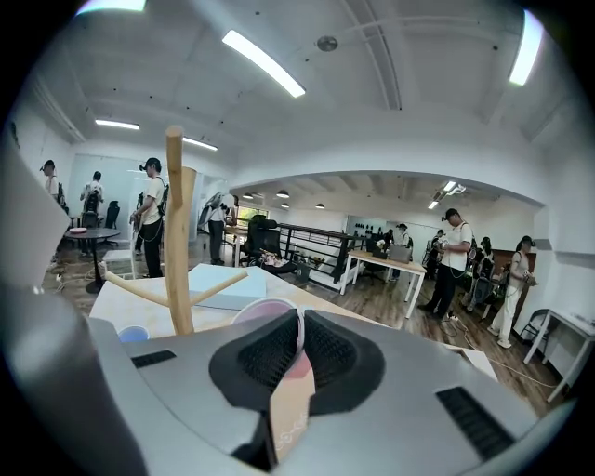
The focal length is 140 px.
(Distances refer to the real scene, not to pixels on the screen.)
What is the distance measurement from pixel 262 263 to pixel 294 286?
1.30 metres

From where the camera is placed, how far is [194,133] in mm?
3364

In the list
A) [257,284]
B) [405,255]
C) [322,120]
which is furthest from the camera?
[322,120]

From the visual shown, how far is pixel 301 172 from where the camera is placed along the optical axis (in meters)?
3.12

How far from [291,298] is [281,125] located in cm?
452.1

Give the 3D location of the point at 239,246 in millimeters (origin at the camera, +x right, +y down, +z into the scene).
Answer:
(-1167, 118, 2621)

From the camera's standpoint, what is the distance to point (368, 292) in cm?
250.4

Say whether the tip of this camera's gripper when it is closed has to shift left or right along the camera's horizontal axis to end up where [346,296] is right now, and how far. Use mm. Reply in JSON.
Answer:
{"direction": "right", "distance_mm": 816}

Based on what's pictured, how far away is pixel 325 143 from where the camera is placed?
2.71 metres

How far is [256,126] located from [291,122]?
3.675 feet

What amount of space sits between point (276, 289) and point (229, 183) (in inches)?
215.91

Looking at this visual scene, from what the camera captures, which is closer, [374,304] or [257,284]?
[257,284]

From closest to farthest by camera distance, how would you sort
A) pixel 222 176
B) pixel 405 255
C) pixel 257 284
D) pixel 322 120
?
pixel 257 284
pixel 405 255
pixel 322 120
pixel 222 176

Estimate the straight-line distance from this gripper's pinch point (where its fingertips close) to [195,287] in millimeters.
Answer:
449

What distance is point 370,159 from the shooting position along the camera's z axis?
222.9 cm

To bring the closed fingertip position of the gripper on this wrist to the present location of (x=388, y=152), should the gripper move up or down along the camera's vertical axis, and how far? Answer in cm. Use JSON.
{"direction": "up", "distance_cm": 162.3}

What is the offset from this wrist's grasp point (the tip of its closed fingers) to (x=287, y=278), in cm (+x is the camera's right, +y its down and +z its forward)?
(-21.3, 66.8, 252.9)

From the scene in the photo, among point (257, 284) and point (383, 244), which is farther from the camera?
point (383, 244)

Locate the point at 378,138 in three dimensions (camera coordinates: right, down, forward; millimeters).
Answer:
(1482, -1900, 2081)

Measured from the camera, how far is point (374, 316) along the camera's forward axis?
170.3 cm

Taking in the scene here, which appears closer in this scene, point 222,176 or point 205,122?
point 205,122

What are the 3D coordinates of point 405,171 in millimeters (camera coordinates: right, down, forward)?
(1802, -1174, 1907)

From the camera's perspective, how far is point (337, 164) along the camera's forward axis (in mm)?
2608

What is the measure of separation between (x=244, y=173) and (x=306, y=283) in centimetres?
416.9

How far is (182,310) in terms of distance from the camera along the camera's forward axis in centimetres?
10.5

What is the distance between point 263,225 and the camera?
237.2 cm

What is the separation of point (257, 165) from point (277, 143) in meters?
0.98
